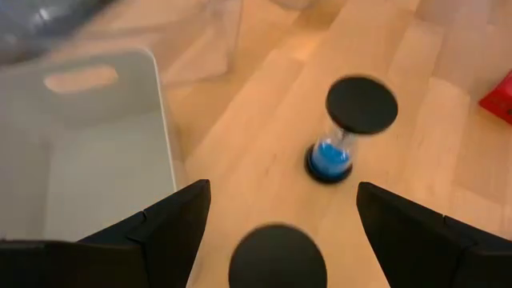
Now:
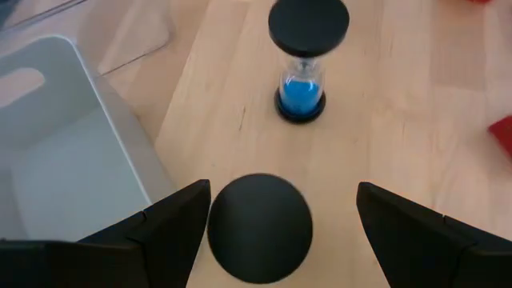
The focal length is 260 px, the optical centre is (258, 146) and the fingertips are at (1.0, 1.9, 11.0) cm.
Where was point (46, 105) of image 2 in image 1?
[108, 98]
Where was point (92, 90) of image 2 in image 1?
[157, 97]
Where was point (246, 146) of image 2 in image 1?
[268, 189]
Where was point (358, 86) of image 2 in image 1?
[383, 167]
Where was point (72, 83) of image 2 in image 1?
[138, 87]
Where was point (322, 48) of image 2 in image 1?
[369, 131]
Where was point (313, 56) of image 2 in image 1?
[356, 132]
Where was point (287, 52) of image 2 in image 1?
[335, 122]
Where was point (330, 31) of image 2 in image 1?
[378, 119]
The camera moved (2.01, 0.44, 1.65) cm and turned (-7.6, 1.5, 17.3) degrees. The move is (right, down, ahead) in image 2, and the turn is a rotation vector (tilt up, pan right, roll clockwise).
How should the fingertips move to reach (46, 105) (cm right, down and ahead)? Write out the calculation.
Same point in image 1: (108, 98)
Lens distortion: small
With the camera's turn undone = (108, 98) rotated by (7.6, -1.5, -17.3) degrees = (82, 111)
Shift in x = 82 - 46 = 36 px
Pixels from centre = 82 - 258 = -176 px
Depth = (focal length * move right - pixels from centre * move ahead) / shift = (260 * 2.01 - (-176) * 1.65) / 36 = (522.6 - (-290.4)) / 36 = 813 / 36 = 22.6 cm
Right of the camera ≈ -18.7 cm
Down from the camera ≈ -3.6 cm
From the fingertips = (right, down, depth) - fingertips = (-18.7, -3.6, 22.6) - (1.0, 1.9, 11.0) = (-19.7, -5.5, 11.6) cm
Between the fingers? no
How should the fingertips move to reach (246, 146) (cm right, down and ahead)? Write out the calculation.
Same point in image 1: (268, 189)
Lens distortion: small
With the camera's turn undone = (268, 189) rotated by (7.6, -1.5, -17.3) degrees = (268, 151)
Shift in x = 268 - 246 = 22 px
Pixels from centre = 268 - 258 = 10 px
Depth = (focal length * move right - pixels from centre * move ahead) / shift = (260 * 2.01 - 10 * 1.65) / 22 = (522.6 - 16.5) / 22 = 506.1 / 22 = 23.0 cm
Right of the camera = (x - centre x) * depth / focal length = (246 - 258) * 23.0 / 260 = -1.1 cm
Down from the camera = (y - centre y) * depth / focal length = (146 - 146) * 23.0 / 260 = 0.0 cm
From the fingertips = (right, down, depth) - fingertips = (-1.1, 0.0, 23.0) - (1.0, 1.9, 11.0) = (-2.1, -1.9, 12.0) cm
Between the fingers? no
